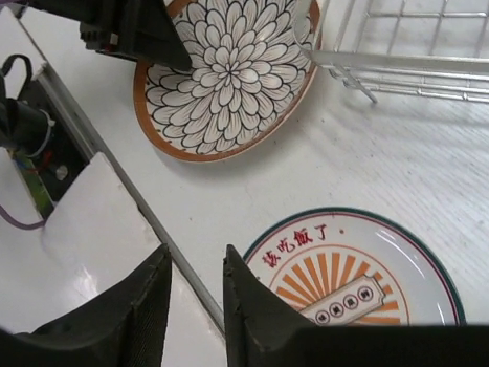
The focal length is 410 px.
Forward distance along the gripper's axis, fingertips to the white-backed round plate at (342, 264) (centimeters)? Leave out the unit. 8.8
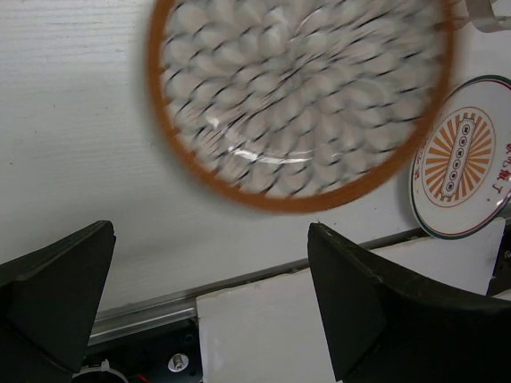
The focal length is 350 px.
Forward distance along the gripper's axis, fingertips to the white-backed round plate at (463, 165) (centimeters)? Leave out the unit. 18.8
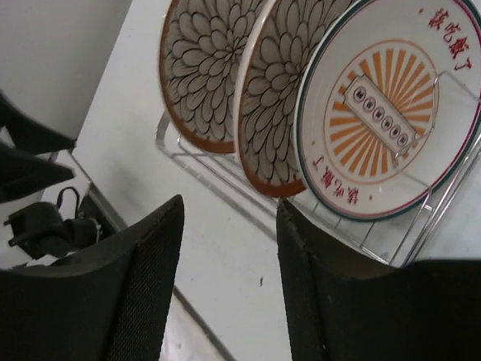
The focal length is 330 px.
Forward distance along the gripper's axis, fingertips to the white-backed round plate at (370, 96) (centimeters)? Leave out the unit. 11.1
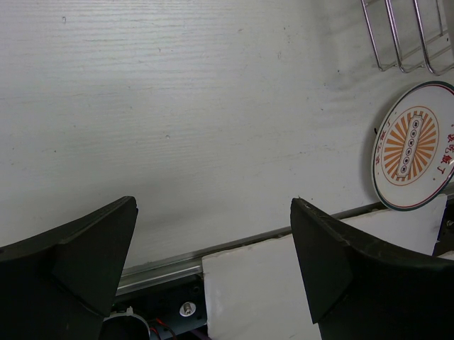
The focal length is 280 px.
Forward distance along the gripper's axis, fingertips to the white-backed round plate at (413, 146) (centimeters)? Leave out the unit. 19.3
